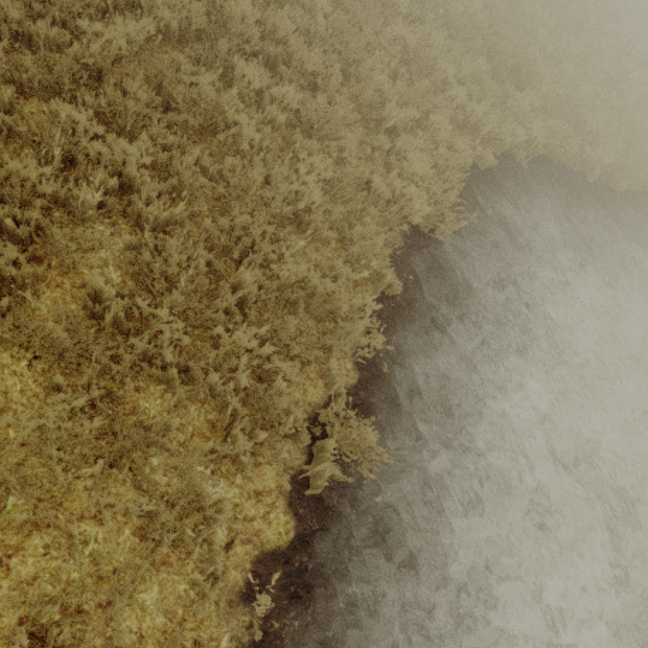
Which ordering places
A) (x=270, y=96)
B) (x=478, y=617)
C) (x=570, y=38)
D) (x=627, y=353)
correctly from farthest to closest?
(x=570, y=38) > (x=627, y=353) > (x=270, y=96) > (x=478, y=617)

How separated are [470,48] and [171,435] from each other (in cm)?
1110

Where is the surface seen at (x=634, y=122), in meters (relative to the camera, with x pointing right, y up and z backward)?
(9.63, 6.29, -15.11)

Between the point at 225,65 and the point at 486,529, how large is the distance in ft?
21.8

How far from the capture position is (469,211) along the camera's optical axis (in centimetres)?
824

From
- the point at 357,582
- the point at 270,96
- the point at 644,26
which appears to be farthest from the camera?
the point at 644,26

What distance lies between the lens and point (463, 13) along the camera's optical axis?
454 inches

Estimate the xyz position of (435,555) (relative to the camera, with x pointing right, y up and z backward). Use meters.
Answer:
(1.16, -2.46, -4.88)

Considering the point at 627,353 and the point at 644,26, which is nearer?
the point at 627,353

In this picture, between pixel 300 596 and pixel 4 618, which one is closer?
pixel 4 618

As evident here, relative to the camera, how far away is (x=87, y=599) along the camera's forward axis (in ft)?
9.98

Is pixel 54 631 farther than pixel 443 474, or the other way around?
pixel 443 474

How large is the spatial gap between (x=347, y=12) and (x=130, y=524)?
883 cm

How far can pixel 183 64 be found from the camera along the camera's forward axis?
5.51m

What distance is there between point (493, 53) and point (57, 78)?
10924 mm

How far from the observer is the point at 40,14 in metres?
4.90

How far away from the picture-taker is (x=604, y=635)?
580cm

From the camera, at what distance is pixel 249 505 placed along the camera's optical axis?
394cm

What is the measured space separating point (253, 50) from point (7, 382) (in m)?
5.70

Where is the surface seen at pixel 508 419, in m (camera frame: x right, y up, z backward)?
(2.54, -1.34, -6.52)

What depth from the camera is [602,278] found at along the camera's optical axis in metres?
10.0

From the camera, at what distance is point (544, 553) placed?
5824mm

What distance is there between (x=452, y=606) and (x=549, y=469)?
2728mm
